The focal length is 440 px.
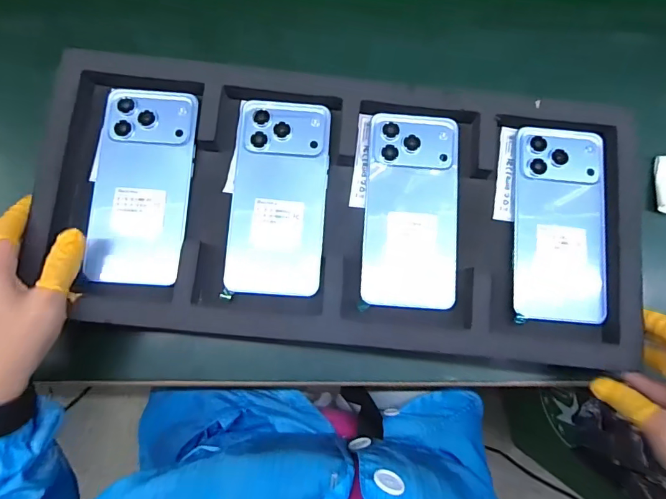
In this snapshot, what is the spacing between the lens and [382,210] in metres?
0.366

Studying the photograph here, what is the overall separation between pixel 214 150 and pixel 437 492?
0.309m

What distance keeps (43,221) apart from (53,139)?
6.6 centimetres

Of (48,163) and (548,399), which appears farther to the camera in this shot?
(548,399)

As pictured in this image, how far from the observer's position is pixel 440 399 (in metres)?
0.579

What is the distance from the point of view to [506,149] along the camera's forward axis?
1.267 feet

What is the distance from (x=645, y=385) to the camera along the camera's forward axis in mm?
354

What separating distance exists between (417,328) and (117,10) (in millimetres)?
420

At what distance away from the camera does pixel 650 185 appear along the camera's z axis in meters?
0.426

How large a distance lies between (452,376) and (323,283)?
153mm

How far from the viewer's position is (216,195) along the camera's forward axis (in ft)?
1.207

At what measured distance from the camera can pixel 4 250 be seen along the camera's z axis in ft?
1.037

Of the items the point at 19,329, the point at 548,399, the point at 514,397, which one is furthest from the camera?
the point at 514,397

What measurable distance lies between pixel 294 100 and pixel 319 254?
13.4 centimetres

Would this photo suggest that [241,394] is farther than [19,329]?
Yes

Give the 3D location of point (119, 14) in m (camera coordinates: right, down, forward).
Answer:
(-0.212, -0.233, 0.436)

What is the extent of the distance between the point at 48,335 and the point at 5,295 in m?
0.039

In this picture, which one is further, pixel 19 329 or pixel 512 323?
pixel 512 323

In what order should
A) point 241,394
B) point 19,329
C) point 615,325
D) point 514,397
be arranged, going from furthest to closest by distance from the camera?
1. point 514,397
2. point 241,394
3. point 615,325
4. point 19,329

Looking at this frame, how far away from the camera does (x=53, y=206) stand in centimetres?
34.3

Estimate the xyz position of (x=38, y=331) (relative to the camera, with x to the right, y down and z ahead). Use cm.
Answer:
(-20.4, 5.7, 30.5)

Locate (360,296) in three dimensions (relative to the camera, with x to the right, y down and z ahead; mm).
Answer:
(22, 38, 352)

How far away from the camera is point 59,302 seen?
0.311 meters
